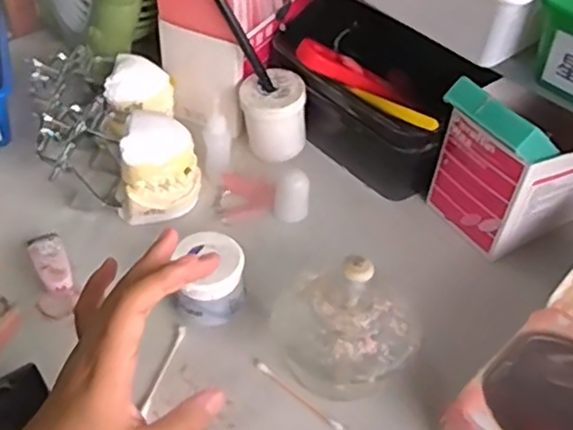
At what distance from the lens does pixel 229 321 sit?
1.589ft

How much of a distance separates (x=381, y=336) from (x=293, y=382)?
79 mm

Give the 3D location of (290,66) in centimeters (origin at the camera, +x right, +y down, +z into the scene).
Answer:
(0.3, -13.1, 59.8)

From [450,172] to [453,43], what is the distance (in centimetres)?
10.4

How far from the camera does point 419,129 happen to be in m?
0.531

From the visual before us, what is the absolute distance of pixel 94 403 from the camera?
342 mm

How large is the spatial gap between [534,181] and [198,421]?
29.0 cm

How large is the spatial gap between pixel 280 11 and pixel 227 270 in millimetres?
276

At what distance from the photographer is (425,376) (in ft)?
1.538

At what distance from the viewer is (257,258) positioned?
0.529 m

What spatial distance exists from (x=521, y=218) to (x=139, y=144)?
0.969ft

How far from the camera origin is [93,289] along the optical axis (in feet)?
1.355

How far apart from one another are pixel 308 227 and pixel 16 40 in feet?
1.348

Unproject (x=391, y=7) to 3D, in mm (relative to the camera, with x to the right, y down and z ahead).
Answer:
(81, -162, 532)

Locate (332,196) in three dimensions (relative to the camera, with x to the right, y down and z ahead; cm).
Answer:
(3.9, -1.7, 59.6)

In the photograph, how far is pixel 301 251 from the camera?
0.542m

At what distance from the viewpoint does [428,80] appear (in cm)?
61.7

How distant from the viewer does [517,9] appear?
0.450m
